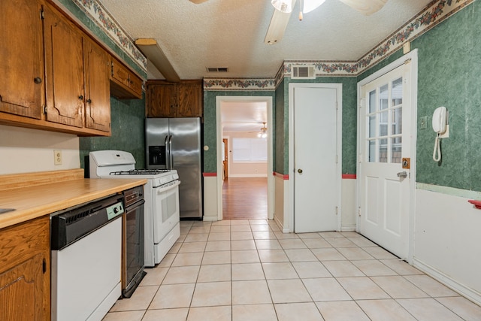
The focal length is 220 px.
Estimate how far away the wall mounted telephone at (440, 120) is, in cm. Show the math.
Opposite edges: (440, 106), (440, 134)
Physical size across the line of sight ≈ 23.1 cm
Size in the image = 134 - 106 = 28 px
Depth = focal length · physical size / size in the image = 220 · 23.1 / 28 = 181.5 cm
